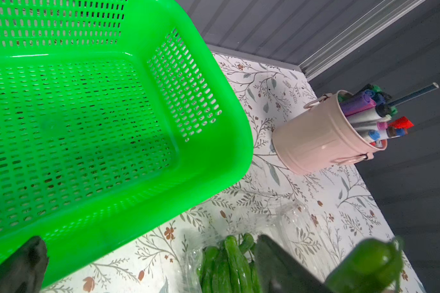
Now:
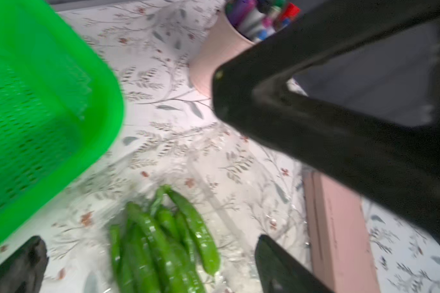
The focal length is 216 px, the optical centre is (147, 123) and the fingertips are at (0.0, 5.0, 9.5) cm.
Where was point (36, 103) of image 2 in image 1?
[149, 111]
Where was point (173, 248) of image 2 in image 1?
out of view
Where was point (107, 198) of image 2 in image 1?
[189, 222]
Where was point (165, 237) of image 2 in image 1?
[249, 286]
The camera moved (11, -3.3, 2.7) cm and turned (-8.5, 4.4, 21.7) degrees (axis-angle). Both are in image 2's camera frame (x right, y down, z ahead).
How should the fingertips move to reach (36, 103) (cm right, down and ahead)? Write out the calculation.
In image 1: (149, 111)
Lens distortion: small
Without the rotation = (149, 111) rotated by (8.5, -4.4, -21.7) degrees = (122, 82)
Disparity in x = 122 - 36 = 86 px
Pixels from centre = 122 - 147 = -25 px
Depth = (focal length * move right - pixels from centre * move ahead) / disparity = (216 * 11 - (-25) * 2.7) / 86 = (2376 - (-67.5)) / 86 = 2443.5 / 86 = 28.4 cm
Right of the camera ~ -14.6 cm
Down from the camera ~ -2.4 cm
From the fingertips = (right, down, depth) - fingertips = (-14.6, -2.4, 28.4) - (0.0, 5.0, 9.5) = (-14.6, -7.4, 18.9) cm
If I closed now, would that point be between the fingertips? no
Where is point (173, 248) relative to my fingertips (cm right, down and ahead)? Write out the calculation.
In image 1: out of view, so can't triangulate
Depth ~ 21.6 cm
Right of the camera ~ 2.5 cm
Down from the camera ~ 11.7 cm
From the fingertips = (right, down, depth) - fingertips = (2.5, 11.7, 21.6) - (0.0, 5.0, 9.5) = (2.5, 6.7, 12.1) cm
If I closed now, would that point be between the fingertips? no
